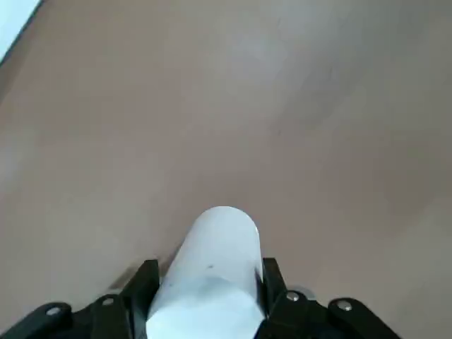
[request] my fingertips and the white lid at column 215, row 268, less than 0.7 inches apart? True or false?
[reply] False
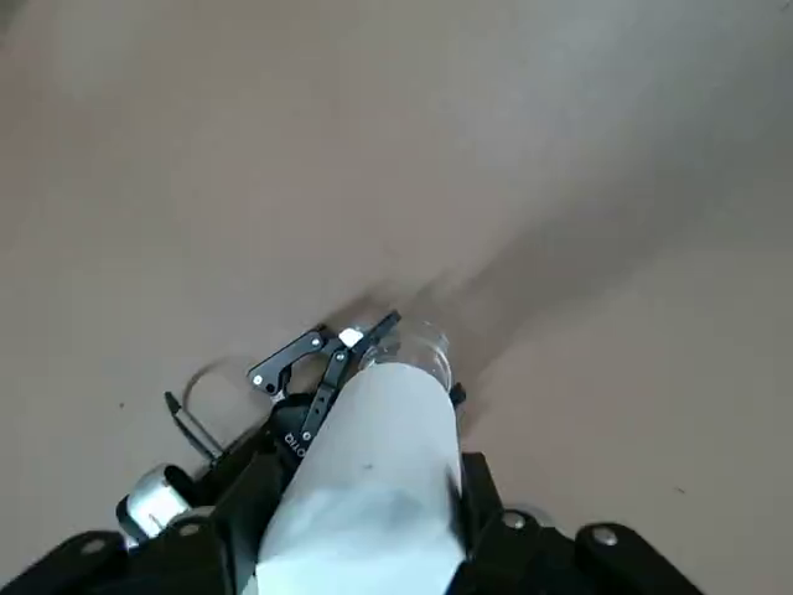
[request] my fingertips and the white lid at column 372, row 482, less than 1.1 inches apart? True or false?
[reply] False
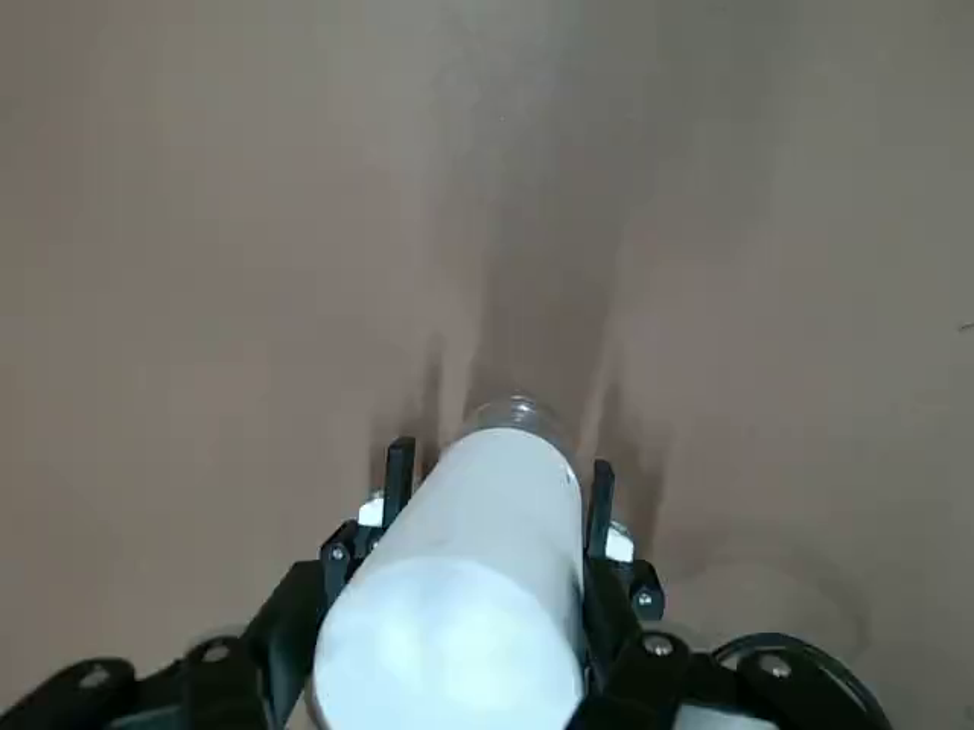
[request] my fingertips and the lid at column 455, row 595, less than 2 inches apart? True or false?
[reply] True
